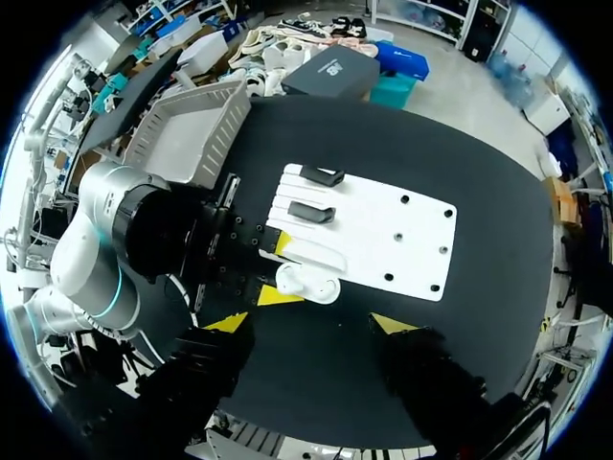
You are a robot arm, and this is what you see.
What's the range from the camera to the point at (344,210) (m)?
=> Roughly 0.298 m
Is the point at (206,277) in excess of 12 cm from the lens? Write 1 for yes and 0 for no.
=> 1
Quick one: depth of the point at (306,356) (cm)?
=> Roughly 28.8 cm
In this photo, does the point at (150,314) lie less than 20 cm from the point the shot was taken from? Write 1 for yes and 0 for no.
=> 0
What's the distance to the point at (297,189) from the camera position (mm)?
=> Roughly 314 mm
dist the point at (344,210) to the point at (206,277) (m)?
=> Roughly 0.214 m
